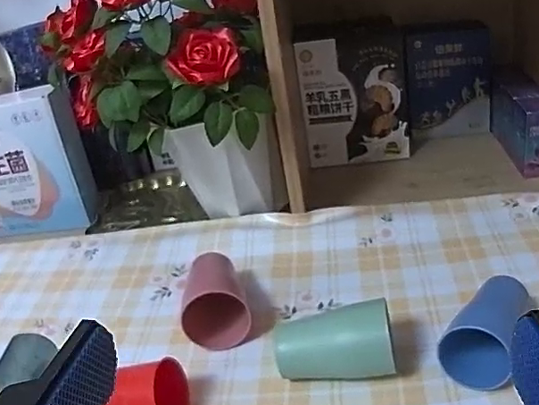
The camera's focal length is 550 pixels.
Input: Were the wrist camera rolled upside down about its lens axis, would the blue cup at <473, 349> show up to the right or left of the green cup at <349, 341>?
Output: Left.
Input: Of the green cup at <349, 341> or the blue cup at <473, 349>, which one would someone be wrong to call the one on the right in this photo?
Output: The green cup.
